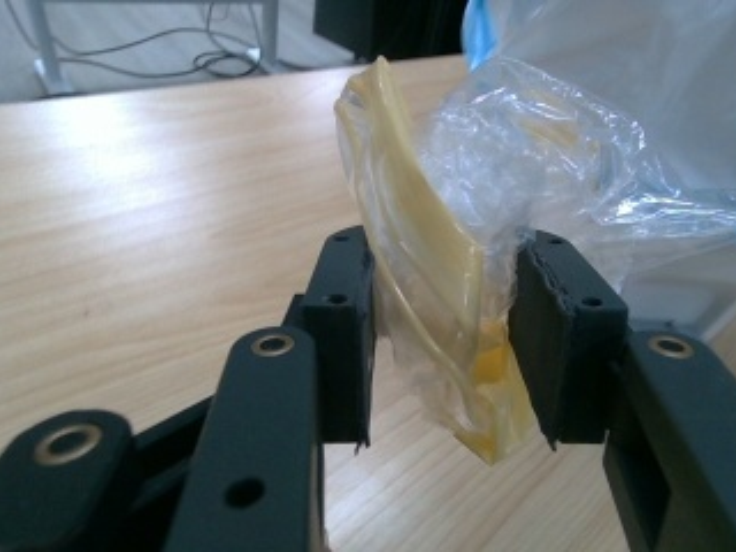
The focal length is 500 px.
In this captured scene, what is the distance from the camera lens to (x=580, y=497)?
0.746ft

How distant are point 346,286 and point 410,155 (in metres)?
0.04

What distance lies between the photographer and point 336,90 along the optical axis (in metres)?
0.52

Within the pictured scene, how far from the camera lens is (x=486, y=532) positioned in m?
0.21

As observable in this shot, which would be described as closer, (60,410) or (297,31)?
(60,410)

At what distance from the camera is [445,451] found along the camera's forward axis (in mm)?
236

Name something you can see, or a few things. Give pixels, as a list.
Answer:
- crumpled clear wrapper (477, 208)

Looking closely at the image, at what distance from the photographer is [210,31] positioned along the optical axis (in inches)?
87.90

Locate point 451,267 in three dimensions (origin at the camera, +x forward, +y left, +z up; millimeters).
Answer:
(102, -17, 2)

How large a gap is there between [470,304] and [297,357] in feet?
0.14

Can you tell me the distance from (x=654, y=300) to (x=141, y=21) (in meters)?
2.48

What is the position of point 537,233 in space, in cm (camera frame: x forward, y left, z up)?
(10.6, -3.7, 0.9)

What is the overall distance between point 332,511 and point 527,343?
0.497ft

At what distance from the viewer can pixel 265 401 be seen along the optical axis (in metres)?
0.06

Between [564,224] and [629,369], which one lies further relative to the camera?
[564,224]

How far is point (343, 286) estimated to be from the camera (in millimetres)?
87

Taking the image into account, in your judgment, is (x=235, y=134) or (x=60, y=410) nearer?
(x=60, y=410)

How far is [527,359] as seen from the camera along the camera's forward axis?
94mm
